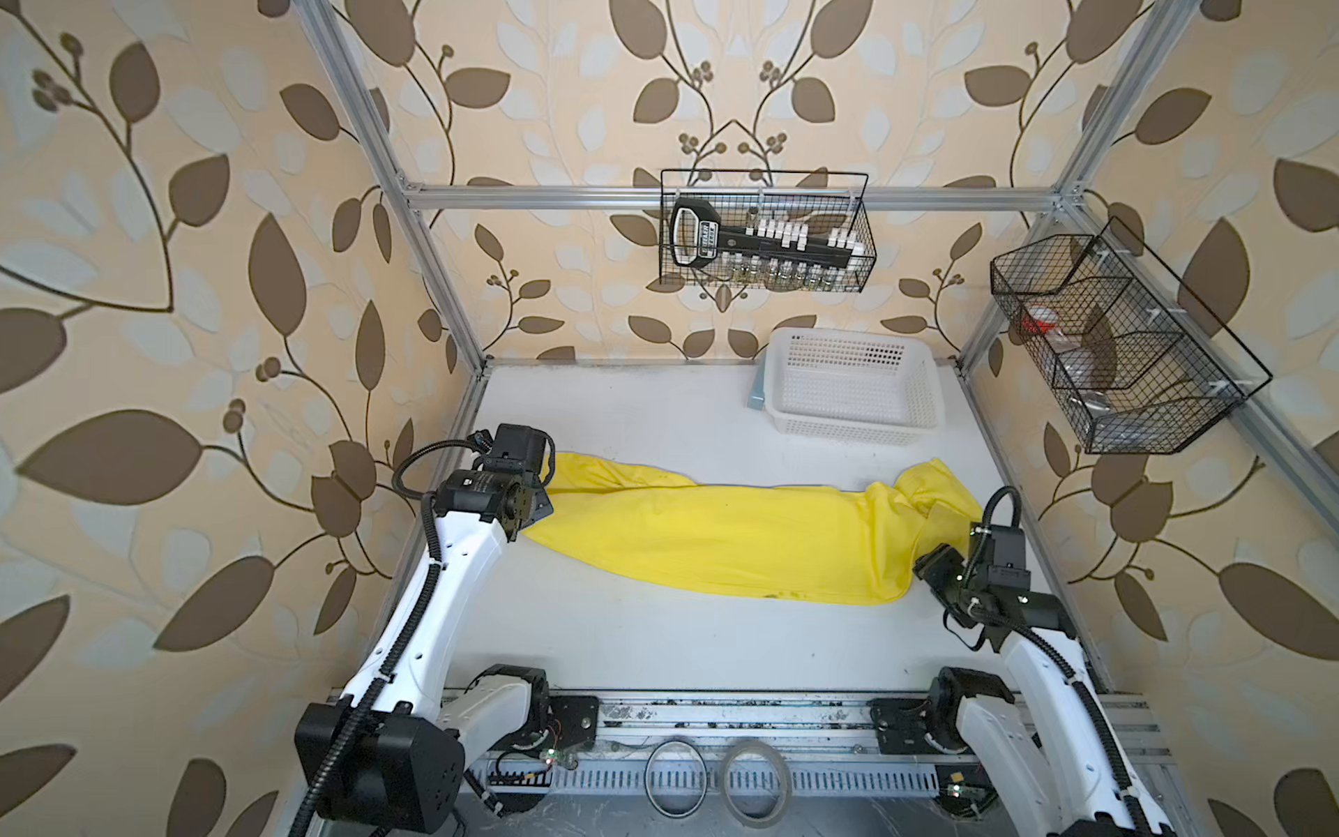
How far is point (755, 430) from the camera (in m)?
1.120
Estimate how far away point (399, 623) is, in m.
0.438
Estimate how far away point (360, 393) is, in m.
0.862
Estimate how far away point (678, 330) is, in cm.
119.2
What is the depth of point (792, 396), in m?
1.167
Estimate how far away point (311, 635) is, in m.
0.746
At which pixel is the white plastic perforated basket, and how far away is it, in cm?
(819, 383), 119.0 cm
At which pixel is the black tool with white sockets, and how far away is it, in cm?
(699, 234), 86.3 cm
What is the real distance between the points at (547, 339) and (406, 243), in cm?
34.1
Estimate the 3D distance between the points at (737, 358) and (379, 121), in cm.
82.8
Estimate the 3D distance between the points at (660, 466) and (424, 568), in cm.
59.5
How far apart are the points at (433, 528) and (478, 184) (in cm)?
70.3
